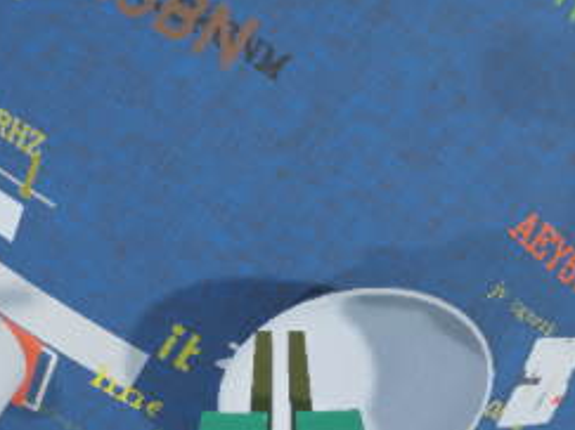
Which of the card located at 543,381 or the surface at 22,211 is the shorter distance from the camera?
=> the surface at 22,211
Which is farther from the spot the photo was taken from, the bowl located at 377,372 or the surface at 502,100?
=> the bowl located at 377,372
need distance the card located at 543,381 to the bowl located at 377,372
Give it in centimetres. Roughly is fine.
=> 14 cm
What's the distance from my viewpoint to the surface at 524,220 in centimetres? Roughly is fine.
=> 23 cm
